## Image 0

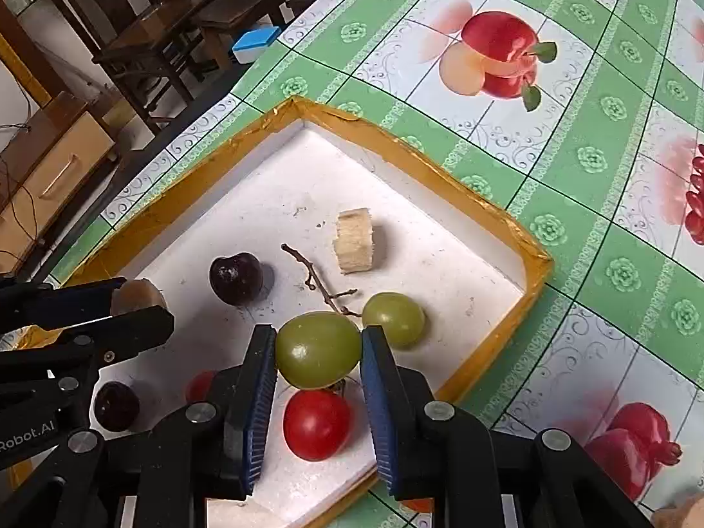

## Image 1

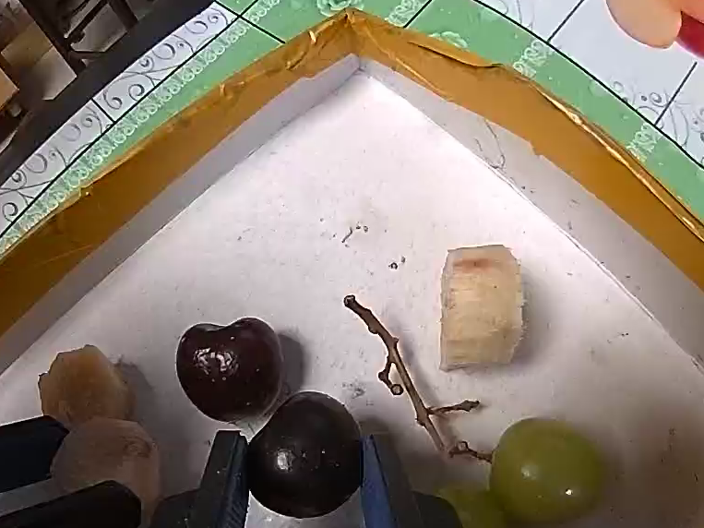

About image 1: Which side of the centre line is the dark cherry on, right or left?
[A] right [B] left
[B] left
